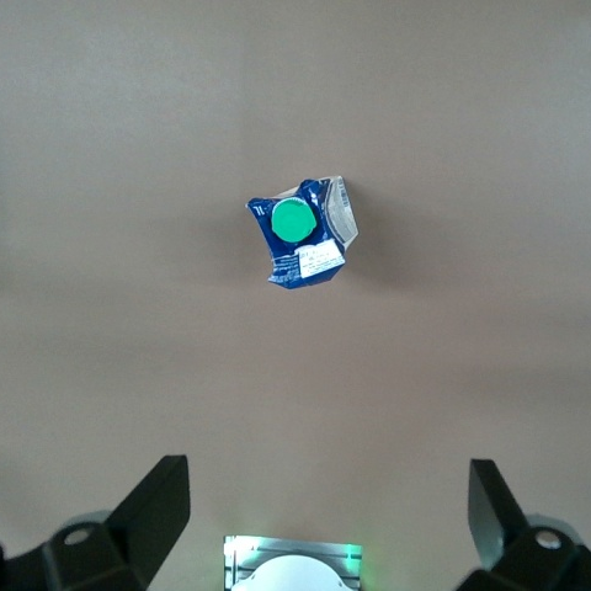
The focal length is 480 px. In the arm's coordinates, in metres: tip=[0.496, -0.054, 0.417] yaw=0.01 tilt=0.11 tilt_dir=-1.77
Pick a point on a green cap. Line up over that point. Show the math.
Green cap: pixel (294, 222)
Where the gripper would land: (360, 268)
Gap right in the picture ≈ -0.044 m
Gap up in the picture ≈ 0.070 m
Picture right, in the arm's axes = (cos(yaw), sin(yaw)) = (cos(0.01), sin(0.01)) = (1.000, 0.010)
Picture up, in the arm's axes = (-sin(yaw), cos(yaw)) = (-0.010, 1.000)
Move = gap right × picture right + gap up × picture up = -0.044 × (1.000, 0.010) + 0.070 × (-0.010, 1.000) = (-0.045, 0.070) m
Goal = tip + move = (0.496, -0.054) + (-0.045, 0.070) = (0.451, 0.016) m
Distance to move = √((-0.045)² + 0.070²) = 0.083 m
Lined up before moving (within 0.02 m)? 0.083 ≥ 0.02, so no
